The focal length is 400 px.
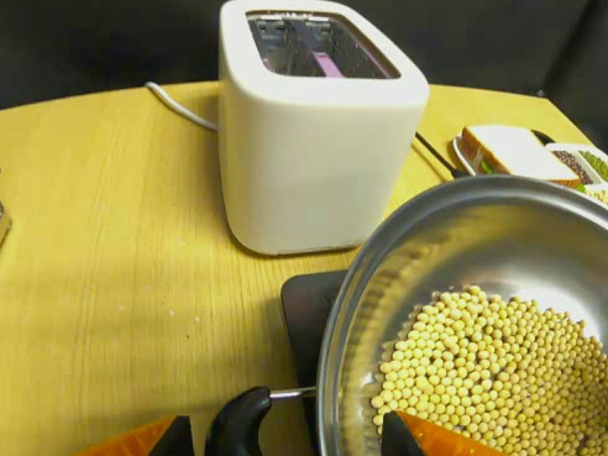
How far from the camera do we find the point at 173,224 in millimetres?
337

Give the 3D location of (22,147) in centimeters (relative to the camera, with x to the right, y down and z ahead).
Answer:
(-33.7, -11.5, 38.6)

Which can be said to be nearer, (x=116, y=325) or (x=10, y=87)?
(x=116, y=325)

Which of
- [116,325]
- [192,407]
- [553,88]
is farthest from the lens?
[553,88]

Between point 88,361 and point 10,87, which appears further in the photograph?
point 10,87

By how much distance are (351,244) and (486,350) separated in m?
0.149

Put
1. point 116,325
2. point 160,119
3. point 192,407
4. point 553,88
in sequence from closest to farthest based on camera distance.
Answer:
1. point 192,407
2. point 116,325
3. point 160,119
4. point 553,88

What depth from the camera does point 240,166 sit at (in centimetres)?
25.5

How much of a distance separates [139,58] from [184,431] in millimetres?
599

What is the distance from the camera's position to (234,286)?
0.303m

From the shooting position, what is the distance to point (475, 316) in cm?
23.3

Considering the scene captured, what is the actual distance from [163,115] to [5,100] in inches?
12.58

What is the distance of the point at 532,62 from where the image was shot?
0.749m

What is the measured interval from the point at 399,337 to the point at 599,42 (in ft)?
3.279

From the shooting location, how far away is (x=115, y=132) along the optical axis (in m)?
0.419

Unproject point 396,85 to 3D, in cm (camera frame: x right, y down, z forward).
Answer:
(5.5, -9.6, 22.0)

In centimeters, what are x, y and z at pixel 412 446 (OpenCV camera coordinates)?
(3.6, 8.0, 10.8)

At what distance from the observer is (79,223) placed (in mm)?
322

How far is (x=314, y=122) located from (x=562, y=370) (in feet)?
0.797

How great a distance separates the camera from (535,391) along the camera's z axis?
0.203 meters

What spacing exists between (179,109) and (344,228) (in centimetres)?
28.1

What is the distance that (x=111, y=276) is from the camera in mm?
292
